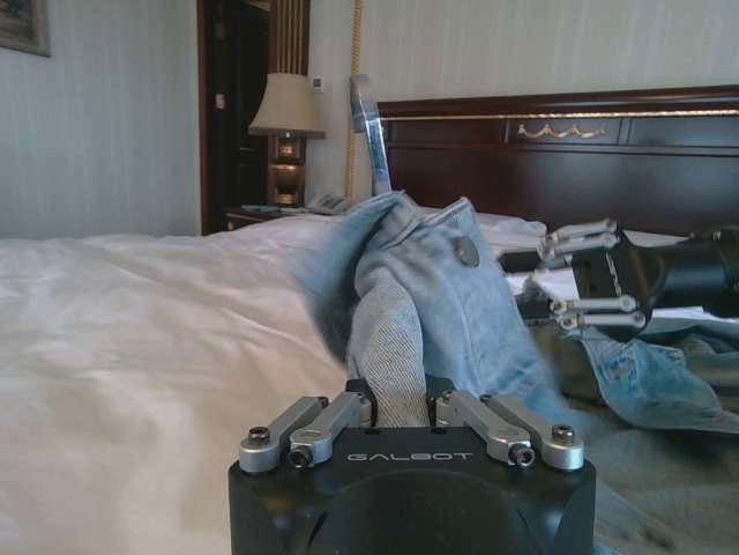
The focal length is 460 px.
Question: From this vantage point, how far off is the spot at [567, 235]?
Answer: 35.0 cm

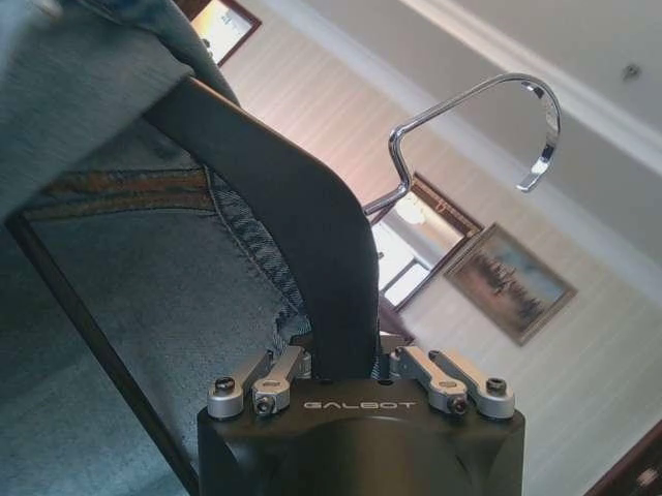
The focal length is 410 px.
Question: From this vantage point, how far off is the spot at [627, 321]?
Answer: 287.0 cm

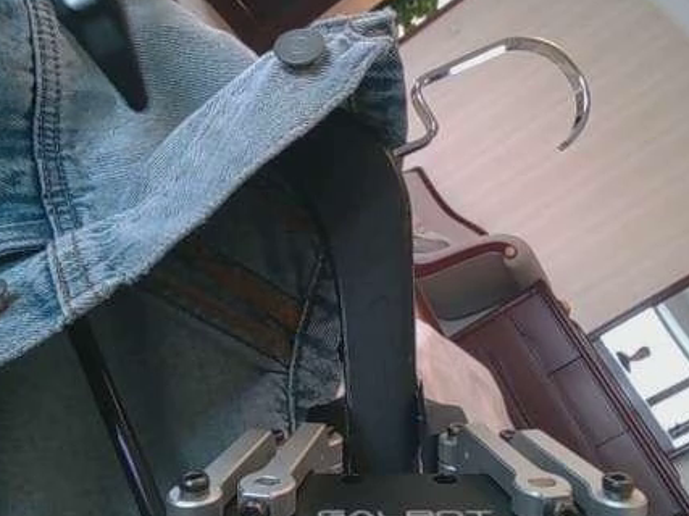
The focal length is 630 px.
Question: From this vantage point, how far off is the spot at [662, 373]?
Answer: 286.2 cm

